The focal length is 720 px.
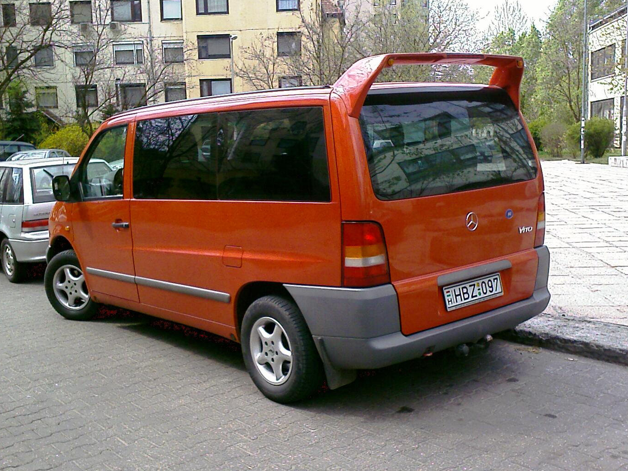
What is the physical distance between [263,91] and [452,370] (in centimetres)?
239

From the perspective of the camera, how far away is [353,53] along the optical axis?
78.3ft

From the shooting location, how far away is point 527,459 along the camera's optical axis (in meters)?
3.75

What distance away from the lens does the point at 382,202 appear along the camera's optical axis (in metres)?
4.21

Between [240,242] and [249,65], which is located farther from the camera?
[249,65]

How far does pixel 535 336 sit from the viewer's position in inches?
226

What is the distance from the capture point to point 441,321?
14.7 ft

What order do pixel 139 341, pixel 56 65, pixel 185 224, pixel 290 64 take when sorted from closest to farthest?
1. pixel 185 224
2. pixel 139 341
3. pixel 290 64
4. pixel 56 65

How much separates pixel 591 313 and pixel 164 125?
3.98 meters

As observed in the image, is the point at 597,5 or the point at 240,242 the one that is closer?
the point at 240,242

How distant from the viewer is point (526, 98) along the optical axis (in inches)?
2220

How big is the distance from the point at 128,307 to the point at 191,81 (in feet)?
146

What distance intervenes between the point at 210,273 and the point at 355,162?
152cm

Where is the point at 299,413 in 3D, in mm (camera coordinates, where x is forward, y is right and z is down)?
(4554, -88, 1125)

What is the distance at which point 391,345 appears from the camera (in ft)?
13.9

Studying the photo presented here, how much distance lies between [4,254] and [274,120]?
643 centimetres

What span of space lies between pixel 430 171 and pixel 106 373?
2.91 m

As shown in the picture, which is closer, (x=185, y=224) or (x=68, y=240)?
(x=185, y=224)

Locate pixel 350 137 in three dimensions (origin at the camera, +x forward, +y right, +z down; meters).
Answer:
(4.20, 0.21, -0.57)

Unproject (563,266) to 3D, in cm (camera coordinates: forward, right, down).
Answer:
(844, 292, 36)

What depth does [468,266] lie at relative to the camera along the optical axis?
463 centimetres

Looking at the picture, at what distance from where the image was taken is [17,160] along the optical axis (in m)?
10.0

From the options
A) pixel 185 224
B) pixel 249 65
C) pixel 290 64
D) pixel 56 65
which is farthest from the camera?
pixel 56 65
